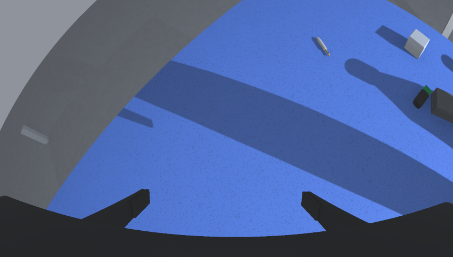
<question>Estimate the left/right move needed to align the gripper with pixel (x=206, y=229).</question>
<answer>left 2.7 cm</answer>
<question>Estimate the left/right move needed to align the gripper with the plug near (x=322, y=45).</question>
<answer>right 16.1 cm</answer>
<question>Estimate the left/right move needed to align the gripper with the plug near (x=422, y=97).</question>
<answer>right 29.6 cm</answer>
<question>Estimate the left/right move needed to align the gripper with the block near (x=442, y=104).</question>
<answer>right 32.2 cm</answer>
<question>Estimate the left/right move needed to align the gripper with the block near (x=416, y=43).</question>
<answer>right 31.9 cm</answer>
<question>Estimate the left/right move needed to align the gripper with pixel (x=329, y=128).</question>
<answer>right 14.2 cm</answer>
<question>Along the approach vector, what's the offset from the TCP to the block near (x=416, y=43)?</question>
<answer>~10.4 cm</answer>
